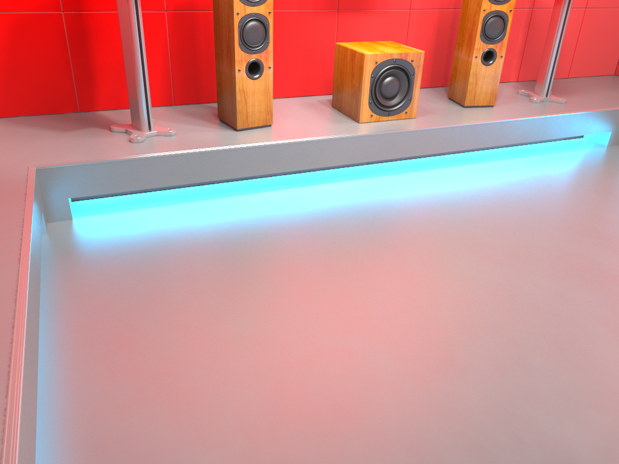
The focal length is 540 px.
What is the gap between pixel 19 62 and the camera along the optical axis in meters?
2.66

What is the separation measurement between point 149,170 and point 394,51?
1.39m

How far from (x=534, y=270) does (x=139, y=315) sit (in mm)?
1464

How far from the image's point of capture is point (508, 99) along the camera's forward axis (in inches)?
136

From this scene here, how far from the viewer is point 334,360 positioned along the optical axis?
1.58 meters

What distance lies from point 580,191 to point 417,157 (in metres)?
0.88

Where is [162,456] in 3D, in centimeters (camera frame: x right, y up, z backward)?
(-35, -53, -127)

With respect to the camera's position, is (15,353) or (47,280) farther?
(47,280)

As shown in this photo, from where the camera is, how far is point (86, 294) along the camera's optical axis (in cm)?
183

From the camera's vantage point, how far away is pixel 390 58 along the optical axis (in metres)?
2.77

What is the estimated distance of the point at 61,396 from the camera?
1423mm

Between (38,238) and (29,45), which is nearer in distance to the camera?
(38,238)

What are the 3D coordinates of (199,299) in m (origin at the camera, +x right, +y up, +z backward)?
(-0.38, -0.23, -1.83)

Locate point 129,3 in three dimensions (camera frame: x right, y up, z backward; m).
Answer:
(-0.77, 0.97, -2.28)

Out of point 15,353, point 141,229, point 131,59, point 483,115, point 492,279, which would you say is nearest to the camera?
point 15,353

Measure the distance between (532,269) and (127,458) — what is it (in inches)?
62.1

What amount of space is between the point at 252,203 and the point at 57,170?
2.75 feet

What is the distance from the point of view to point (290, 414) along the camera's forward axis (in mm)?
1396

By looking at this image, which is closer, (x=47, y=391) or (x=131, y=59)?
(x=47, y=391)

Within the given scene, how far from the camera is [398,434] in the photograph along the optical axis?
4.43ft

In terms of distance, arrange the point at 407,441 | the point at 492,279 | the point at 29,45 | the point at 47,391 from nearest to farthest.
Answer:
1. the point at 407,441
2. the point at 47,391
3. the point at 492,279
4. the point at 29,45

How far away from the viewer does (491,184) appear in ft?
9.29

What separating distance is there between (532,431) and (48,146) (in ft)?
7.21
